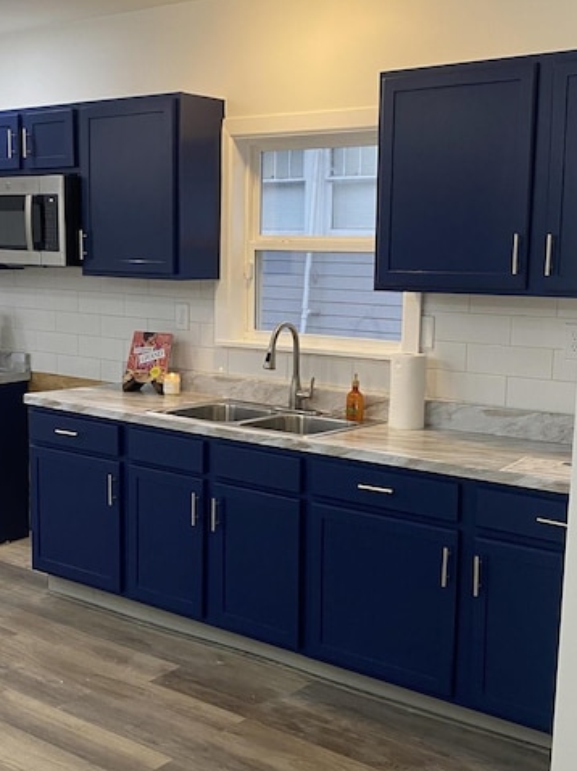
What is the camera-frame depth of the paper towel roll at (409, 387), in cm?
382.4
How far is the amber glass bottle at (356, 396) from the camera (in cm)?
406.2
